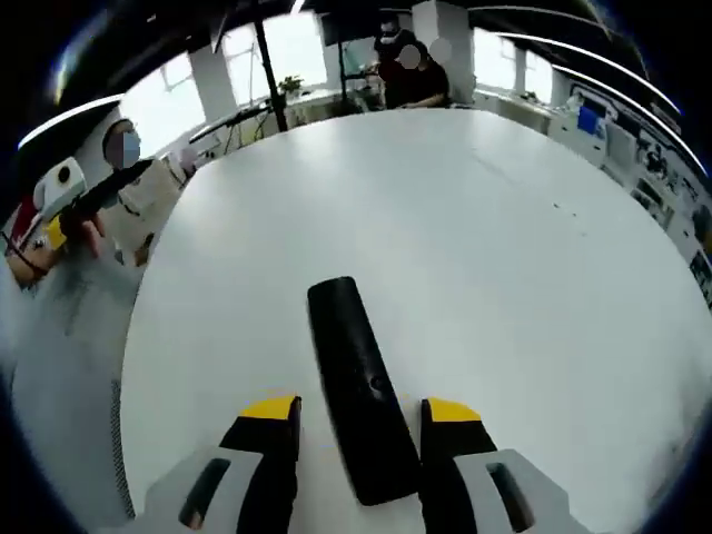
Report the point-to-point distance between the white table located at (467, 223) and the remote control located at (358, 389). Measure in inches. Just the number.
7.6
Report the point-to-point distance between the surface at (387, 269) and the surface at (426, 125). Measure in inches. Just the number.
20.0
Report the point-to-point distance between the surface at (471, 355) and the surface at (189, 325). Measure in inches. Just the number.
9.6
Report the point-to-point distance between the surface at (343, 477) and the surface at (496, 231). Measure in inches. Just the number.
9.8
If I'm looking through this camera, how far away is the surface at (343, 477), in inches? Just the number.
4.0
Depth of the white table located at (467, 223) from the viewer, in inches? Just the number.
8.6
